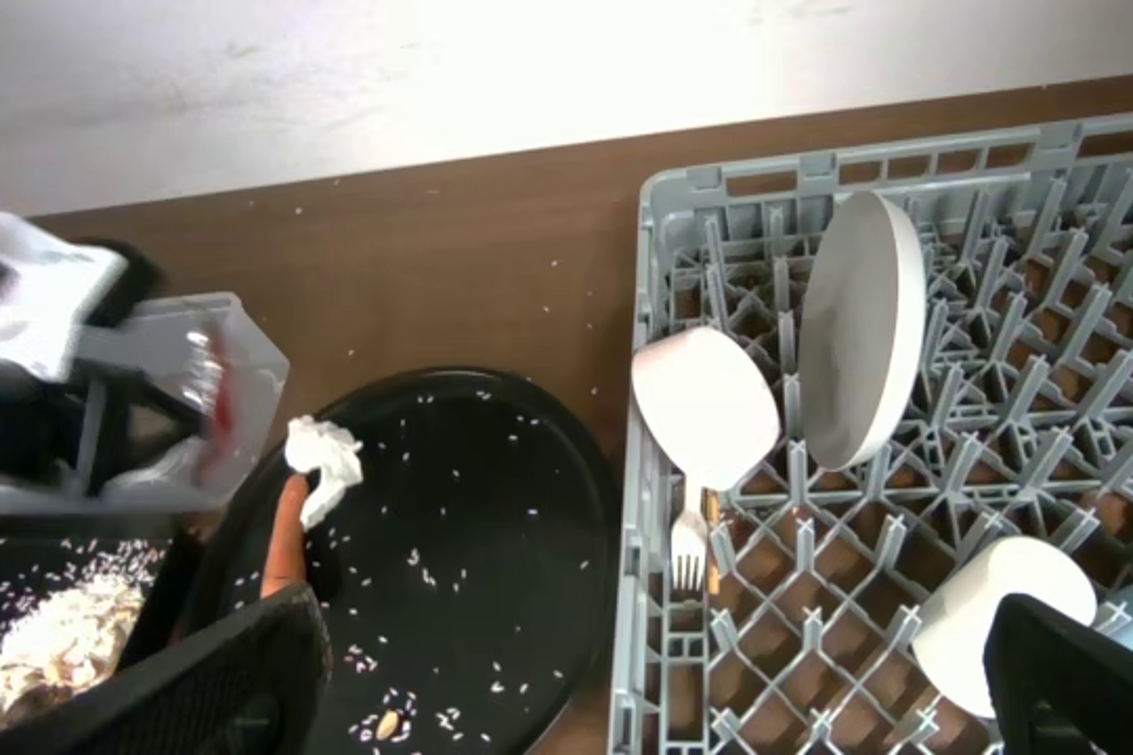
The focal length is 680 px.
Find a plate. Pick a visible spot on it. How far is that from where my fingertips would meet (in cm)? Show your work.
Where the fingertips would meet: pixel (644, 626), depth ≈ 9.5 cm
Plate: pixel (865, 303), depth ≈ 43.1 cm
Forward = object depth - fingertip depth = 43.1 - 9.5 = 33.6 cm
Right of the fingertips ≈ 13.9 cm
Down from the fingertips ≈ -8.1 cm
Straight-line distance = √(forward² + right² + down²) = √(33.6² + 13.9² + (-8.1)²) = 37.3 cm
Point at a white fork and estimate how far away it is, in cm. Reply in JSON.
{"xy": [691, 527], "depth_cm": 49.2}
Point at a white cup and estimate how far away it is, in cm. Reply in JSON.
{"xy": [1022, 567], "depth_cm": 36.2}
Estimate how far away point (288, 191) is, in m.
0.860
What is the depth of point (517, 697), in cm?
47.4
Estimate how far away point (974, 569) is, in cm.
37.4
